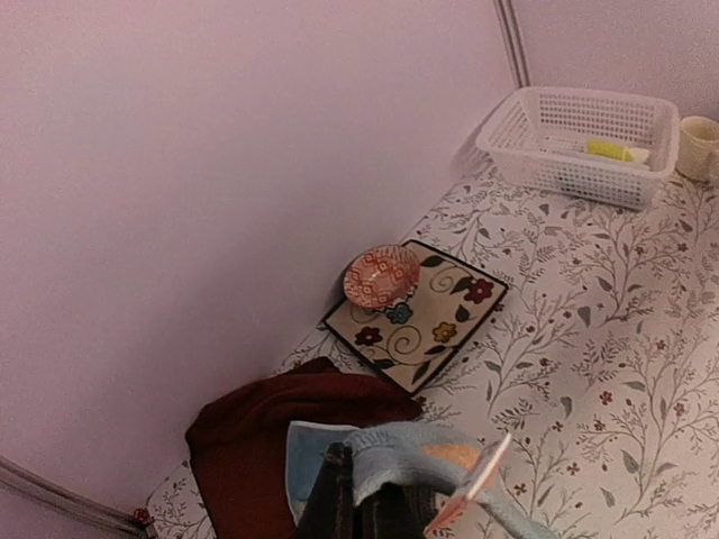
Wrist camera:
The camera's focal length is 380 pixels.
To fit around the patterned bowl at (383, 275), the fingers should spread 11.9 cm.
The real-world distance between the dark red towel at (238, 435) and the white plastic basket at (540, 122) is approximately 83.0 cm.
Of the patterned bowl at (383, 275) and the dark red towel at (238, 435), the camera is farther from the patterned bowl.
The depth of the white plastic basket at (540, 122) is 72.7 cm.
